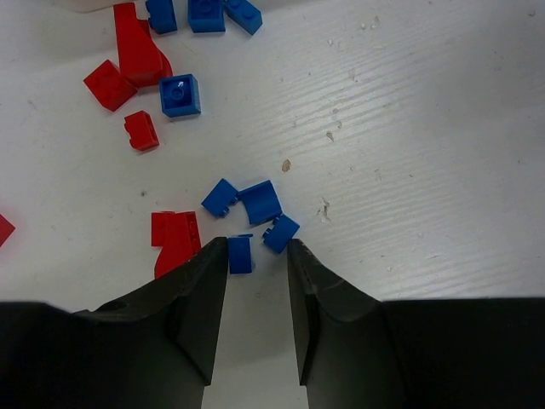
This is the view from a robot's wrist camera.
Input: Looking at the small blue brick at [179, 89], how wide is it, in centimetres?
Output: Approx. 1.7 cm.
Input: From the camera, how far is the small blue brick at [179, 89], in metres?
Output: Approx. 0.150 m.
